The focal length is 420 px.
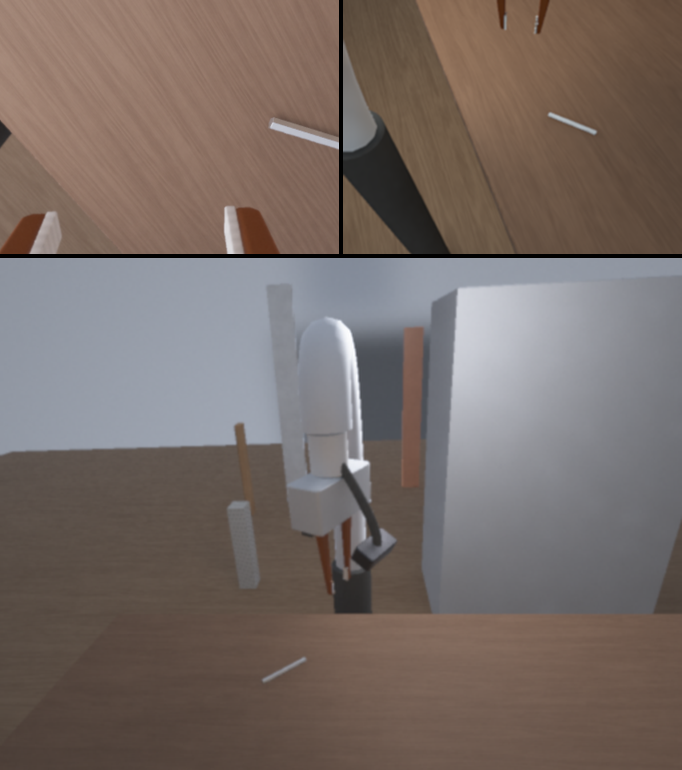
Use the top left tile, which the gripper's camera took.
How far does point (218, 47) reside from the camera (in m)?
0.21

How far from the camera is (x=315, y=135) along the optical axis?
0.22m

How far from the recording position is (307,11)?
0.653 ft

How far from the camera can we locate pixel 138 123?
232 millimetres

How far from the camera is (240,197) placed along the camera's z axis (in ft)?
0.82

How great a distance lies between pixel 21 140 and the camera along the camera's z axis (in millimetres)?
240

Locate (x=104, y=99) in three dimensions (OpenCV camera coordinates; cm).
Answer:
(-3.5, -1.4, 22.6)

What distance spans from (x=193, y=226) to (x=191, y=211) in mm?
12

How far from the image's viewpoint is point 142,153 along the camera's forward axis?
240 millimetres

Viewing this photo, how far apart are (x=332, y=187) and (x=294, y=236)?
0.04m

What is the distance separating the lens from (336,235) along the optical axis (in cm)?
26.2

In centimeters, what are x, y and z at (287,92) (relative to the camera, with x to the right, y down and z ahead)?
(6.2, -1.8, 21.9)

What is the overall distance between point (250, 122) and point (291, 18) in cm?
5.8

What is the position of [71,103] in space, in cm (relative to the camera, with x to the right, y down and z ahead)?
(-5.2, -1.3, 22.8)

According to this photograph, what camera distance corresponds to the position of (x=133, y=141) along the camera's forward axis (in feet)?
0.78

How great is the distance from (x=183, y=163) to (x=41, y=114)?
0.271ft
